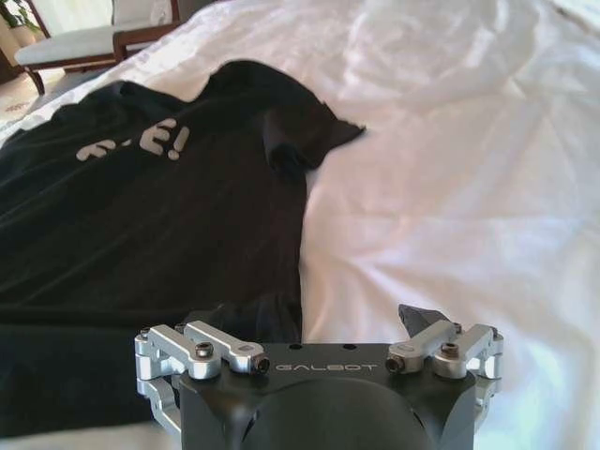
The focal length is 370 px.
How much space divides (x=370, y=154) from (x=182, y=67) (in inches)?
22.63

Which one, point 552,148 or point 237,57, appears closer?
point 552,148

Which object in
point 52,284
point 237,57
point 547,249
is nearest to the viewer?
point 547,249

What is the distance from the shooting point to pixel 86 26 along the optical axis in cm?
367.2

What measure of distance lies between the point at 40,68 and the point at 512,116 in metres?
4.100

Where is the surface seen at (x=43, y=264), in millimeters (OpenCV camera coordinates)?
(-243, 36, 353)

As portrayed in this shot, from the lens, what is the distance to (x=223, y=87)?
54.8 centimetres

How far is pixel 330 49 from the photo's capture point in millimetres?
734

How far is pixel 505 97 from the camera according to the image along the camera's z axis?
45.3 cm

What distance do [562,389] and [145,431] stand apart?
25.7cm

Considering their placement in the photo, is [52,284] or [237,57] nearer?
[52,284]

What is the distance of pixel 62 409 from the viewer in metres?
0.246

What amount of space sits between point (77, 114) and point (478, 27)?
0.718 metres

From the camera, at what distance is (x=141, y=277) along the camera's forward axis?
12.89 inches

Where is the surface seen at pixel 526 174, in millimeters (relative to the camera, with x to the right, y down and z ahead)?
(217, -49, 343)

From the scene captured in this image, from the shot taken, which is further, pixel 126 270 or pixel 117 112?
pixel 117 112

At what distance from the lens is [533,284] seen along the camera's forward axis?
0.266m

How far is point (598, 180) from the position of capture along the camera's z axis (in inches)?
12.48

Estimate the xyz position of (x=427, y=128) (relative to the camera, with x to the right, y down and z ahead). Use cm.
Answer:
(15.5, -11.5, 42.8)

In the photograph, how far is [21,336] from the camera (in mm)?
264

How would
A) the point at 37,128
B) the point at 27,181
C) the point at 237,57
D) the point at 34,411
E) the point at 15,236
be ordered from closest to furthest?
the point at 34,411
the point at 15,236
the point at 27,181
the point at 37,128
the point at 237,57

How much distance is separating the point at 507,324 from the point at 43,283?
0.384 metres

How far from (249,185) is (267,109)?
17.5cm
